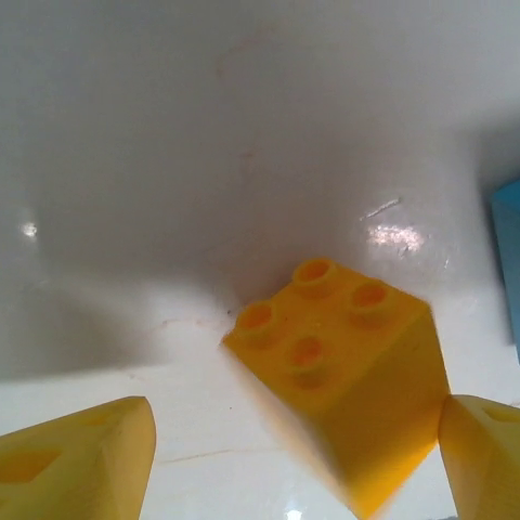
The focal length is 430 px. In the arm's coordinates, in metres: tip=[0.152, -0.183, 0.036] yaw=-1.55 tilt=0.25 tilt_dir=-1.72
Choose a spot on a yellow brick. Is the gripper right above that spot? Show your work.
Yellow brick: at (337, 379)
Spot straight below the gripper: (295, 417)
Error right in the picture ≈ 0.004 m
Error up in the picture ≈ 0.022 m
Picture right, in the arm's axes = (cos(yaw), sin(yaw)) = (cos(-1.55), sin(-1.55)) = (0.021, -1.000)
Picture up, in the arm's axes = (-sin(yaw), cos(yaw)) = (1.000, 0.021)
Move = error right × picture right + error up × picture up = 0.004 × (0.021, -1.000) + 0.022 × (1.000, 0.021) = (0.022, -0.004) m
Target = tip + move = (0.152, -0.183) + (0.022, -0.004) = (0.174, -0.187) m
Length of the move = √(0.022² + (-0.004)²) = 0.022 m
Lined up (within 0.02 m)? 0.022 ≥ 0.02, so no
